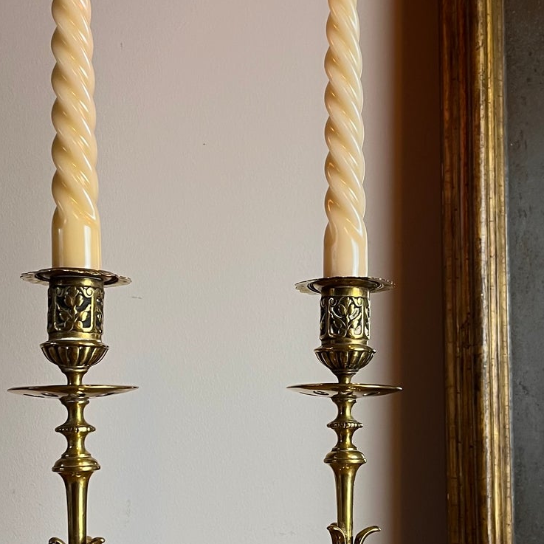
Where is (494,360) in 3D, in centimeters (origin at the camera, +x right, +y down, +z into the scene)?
(21, 8, 87)

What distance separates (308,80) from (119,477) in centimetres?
45

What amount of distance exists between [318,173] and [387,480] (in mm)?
321

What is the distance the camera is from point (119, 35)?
98 cm

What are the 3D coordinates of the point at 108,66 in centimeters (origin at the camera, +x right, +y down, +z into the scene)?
(-17, -21, 97)

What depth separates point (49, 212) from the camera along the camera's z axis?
0.96 m

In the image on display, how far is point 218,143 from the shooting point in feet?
3.16

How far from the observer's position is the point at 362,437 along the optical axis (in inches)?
36.6

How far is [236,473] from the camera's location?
36.4 inches

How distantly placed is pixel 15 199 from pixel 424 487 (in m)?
0.51

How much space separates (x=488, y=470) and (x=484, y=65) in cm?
39

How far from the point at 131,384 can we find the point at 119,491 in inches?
4.3

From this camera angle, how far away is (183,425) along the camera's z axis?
930 millimetres

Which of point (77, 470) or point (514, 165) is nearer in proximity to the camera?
point (77, 470)

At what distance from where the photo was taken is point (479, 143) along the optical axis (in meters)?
0.89

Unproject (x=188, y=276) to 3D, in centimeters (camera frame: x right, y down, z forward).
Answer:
(-8, 1, 95)

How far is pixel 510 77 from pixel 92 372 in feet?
1.65

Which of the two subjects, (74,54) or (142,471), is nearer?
(74,54)

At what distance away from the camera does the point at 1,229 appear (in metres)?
0.95

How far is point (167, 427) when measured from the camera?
0.93 meters
